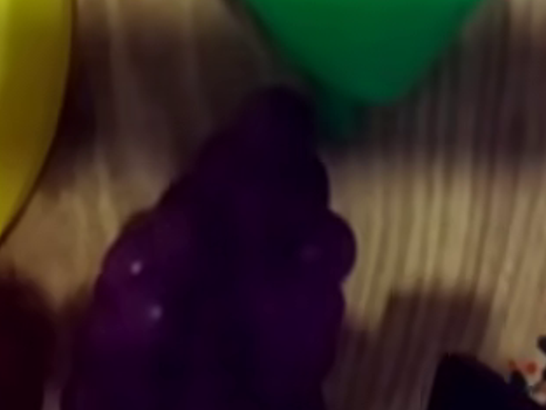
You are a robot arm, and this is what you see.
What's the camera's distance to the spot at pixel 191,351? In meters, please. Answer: 0.164 metres
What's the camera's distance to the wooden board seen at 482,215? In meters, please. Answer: 0.184 metres
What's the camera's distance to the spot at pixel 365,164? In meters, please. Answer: 0.184 metres
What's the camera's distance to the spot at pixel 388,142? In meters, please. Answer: 0.181 metres
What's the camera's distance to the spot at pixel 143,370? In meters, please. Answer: 0.165 metres
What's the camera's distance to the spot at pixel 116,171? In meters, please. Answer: 0.190 metres
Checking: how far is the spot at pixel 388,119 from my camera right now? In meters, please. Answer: 0.179 metres
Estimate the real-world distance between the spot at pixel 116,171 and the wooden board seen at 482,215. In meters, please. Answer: 0.105 metres
